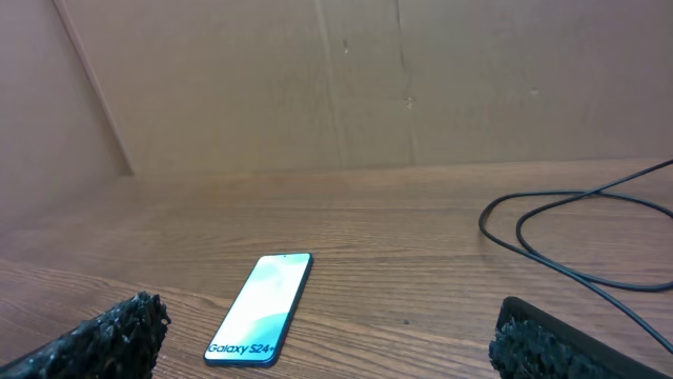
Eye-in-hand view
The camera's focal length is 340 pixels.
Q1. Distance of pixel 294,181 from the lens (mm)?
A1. Around 696 millimeters.

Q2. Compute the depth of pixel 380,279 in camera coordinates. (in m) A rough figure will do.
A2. That's 0.38 meters.

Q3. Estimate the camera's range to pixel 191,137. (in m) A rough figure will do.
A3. About 0.85 meters from the camera.

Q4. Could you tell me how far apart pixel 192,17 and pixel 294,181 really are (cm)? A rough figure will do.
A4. I get 40 centimeters.

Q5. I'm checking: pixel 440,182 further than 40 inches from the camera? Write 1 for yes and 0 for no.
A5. 0

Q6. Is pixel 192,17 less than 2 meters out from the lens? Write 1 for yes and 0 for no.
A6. 1

